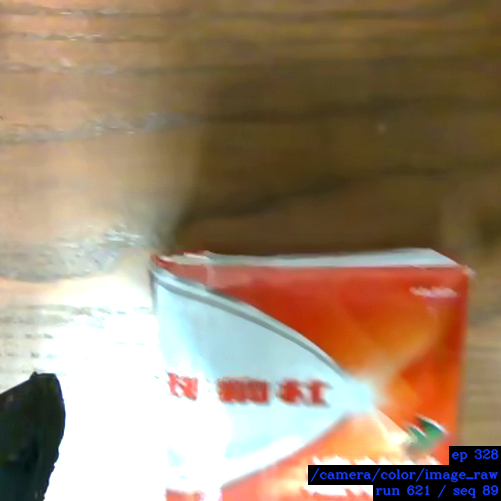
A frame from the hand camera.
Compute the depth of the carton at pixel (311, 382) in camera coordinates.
The camera is 10.0 centimeters from the carton at pixel (311, 382).
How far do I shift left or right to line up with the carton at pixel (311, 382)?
Should be 0.6 centimeters right.
